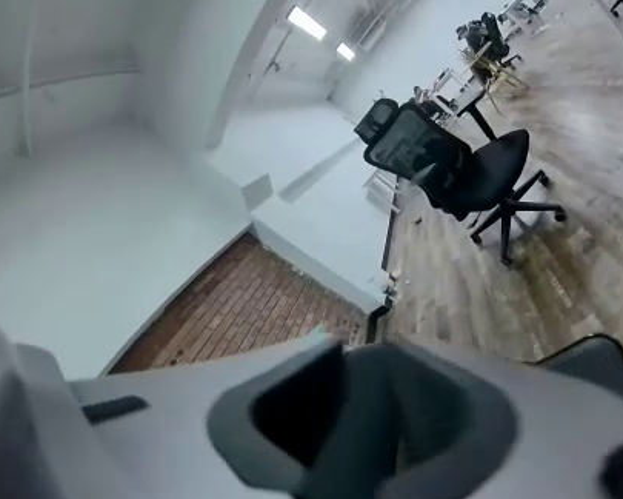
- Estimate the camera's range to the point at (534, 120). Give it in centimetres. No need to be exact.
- 129 centimetres.
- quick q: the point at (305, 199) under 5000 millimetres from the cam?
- Yes.
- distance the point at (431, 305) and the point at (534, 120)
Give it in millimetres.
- 1955 millimetres.
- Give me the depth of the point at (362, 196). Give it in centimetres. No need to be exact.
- 367 centimetres.
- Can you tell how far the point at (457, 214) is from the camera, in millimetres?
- 1061 millimetres.
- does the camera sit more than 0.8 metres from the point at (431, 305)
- Yes.
